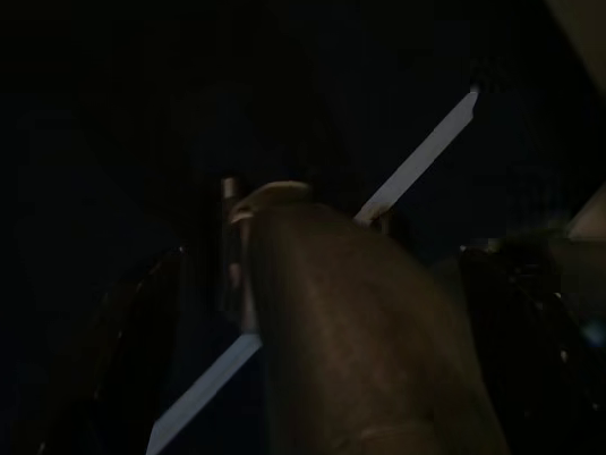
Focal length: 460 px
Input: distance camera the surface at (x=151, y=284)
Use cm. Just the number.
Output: 8.9
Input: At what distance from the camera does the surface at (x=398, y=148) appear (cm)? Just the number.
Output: 61.2
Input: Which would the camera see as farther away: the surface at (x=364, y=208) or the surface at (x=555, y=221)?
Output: surface at (x=555, y=221)
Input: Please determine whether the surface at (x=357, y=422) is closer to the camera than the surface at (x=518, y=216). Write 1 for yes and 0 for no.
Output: 1
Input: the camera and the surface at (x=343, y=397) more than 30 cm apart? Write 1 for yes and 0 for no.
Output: 0
